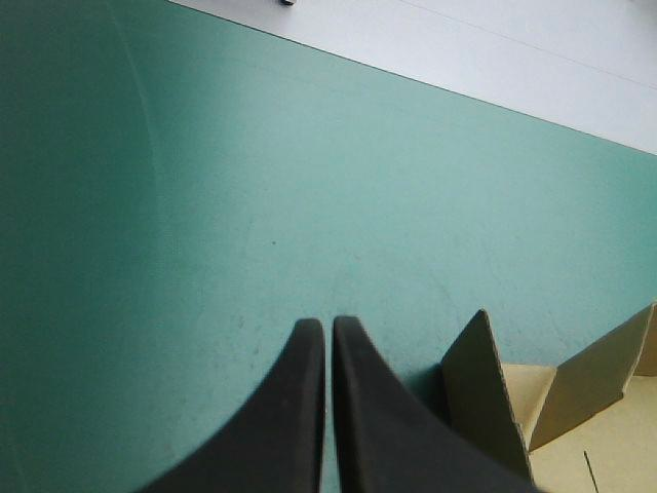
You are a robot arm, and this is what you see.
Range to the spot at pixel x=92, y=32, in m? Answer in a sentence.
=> From the lens, the spot at pixel x=92, y=32 is about 0.43 meters away.
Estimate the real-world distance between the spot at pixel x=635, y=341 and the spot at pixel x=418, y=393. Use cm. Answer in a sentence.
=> The 3D distance between the spot at pixel x=635, y=341 and the spot at pixel x=418, y=393 comes to 14 centimeters.
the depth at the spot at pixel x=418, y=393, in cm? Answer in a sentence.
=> The spot at pixel x=418, y=393 sits 35 centimeters from the camera.
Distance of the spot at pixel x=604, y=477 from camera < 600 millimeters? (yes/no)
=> Yes.
